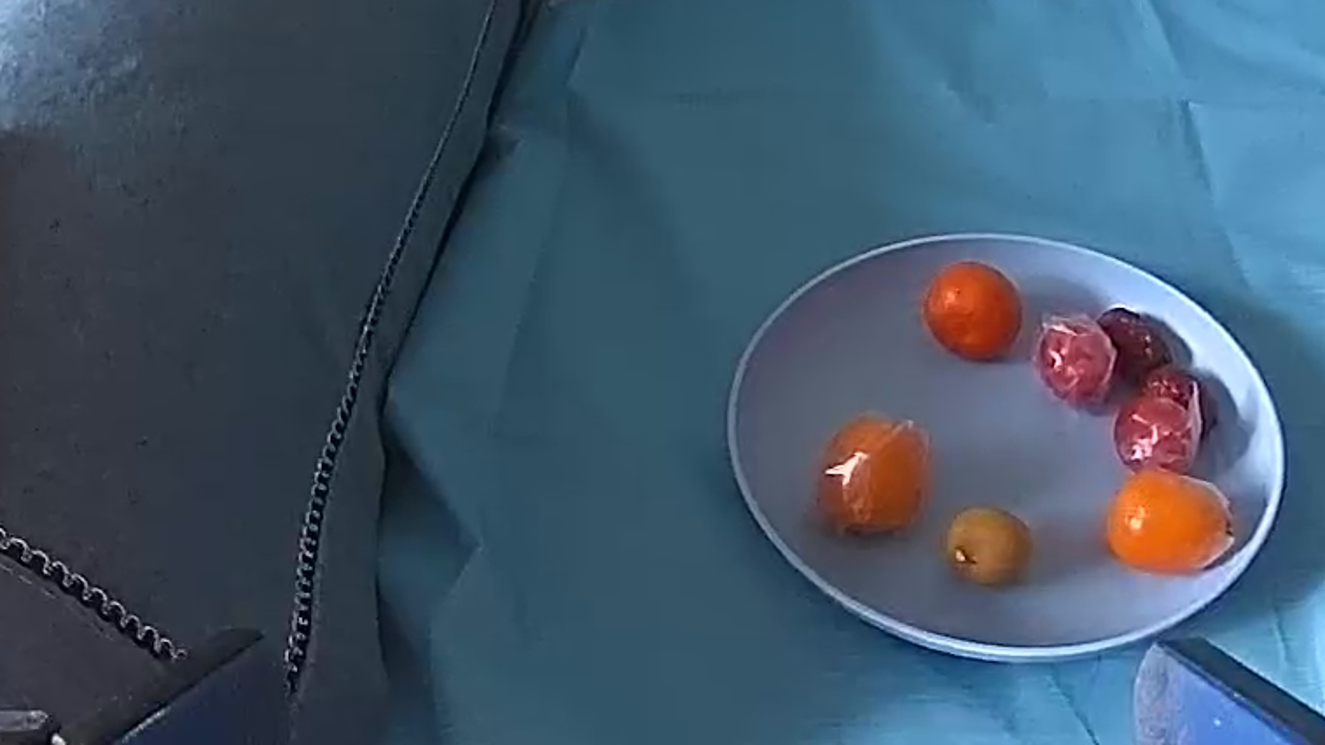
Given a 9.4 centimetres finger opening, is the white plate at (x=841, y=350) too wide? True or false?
true
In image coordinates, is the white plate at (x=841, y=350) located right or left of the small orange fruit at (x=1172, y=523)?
left
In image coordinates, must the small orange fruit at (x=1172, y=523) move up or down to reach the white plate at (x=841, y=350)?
up
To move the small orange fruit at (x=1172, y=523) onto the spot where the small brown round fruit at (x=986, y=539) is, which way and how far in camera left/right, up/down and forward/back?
left by 6.1 centimetres; down by 0.5 centimetres; forward by 0.9 centimetres
